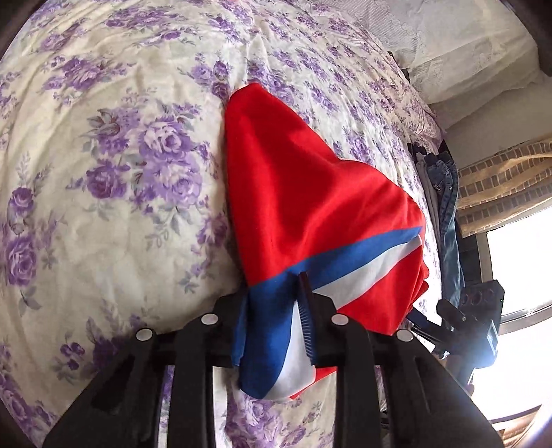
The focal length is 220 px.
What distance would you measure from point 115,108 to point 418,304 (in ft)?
1.488

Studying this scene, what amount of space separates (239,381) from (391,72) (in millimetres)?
853

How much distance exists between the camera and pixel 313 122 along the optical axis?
0.706 feet

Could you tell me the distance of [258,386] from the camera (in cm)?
8.6

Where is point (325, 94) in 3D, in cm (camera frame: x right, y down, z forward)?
(7.1, -18.8, 26.5)

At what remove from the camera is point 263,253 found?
0.105 meters

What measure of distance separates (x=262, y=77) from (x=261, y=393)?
25.2 cm

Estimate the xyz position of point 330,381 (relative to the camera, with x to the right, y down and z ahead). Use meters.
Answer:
(0.043, 0.124, 0.132)

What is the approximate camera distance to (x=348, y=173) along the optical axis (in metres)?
0.145

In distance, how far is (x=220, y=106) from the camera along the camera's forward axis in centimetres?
12.7

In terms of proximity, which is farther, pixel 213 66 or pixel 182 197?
pixel 213 66

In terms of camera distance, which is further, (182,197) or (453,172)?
(453,172)

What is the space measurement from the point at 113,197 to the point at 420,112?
954mm

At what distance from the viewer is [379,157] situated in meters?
0.323

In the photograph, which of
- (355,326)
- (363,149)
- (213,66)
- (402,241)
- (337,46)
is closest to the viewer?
(355,326)

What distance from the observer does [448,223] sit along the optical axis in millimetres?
523

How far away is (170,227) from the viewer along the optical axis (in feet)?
0.265

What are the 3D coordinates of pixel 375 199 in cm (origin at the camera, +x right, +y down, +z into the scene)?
(8.0, -2.0, 16.0)

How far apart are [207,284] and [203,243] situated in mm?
19

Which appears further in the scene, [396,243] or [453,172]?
[453,172]

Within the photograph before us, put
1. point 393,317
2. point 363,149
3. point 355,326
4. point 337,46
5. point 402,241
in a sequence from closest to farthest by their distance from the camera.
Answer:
point 355,326 → point 393,317 → point 402,241 → point 363,149 → point 337,46

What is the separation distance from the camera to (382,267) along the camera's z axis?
154 millimetres

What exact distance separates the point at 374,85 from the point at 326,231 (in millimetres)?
591
